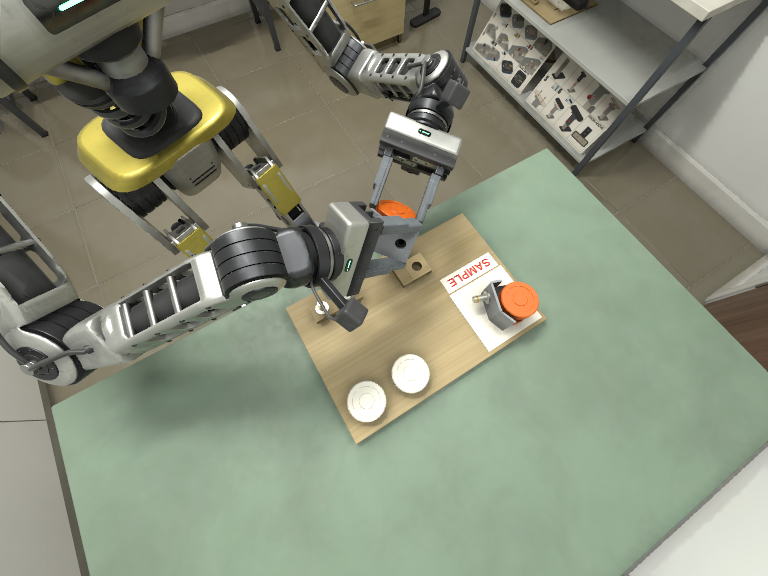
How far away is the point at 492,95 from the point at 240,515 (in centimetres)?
215.4

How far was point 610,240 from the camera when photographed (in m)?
0.617

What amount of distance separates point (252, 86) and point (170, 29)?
68.8 cm

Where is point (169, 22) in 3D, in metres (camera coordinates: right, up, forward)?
(-1.284, 1.590, 1.905)

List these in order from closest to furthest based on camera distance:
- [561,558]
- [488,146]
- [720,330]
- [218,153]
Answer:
[561,558] < [720,330] < [218,153] < [488,146]

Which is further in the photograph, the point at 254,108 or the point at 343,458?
the point at 254,108

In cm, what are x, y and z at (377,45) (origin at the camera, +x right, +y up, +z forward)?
(-4.0, 147.4, 193.4)

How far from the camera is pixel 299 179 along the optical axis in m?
1.607

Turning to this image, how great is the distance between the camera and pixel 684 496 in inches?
18.44

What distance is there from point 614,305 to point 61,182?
2.322m

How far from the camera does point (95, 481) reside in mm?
464

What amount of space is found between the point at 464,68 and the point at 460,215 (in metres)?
1.772

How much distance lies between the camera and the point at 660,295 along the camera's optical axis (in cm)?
57.9

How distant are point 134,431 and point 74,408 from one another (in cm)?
10.7

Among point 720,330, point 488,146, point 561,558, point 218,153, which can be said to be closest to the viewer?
point 561,558

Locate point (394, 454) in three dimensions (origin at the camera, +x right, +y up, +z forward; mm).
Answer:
(16, -252, 482)

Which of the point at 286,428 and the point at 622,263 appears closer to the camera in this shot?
the point at 286,428

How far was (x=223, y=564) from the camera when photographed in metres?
0.433

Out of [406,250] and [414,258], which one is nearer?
[406,250]

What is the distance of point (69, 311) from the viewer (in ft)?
1.267

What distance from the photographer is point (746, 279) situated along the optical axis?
4.400ft

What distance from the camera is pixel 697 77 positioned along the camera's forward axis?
54.14 inches

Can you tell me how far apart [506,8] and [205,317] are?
7.028ft
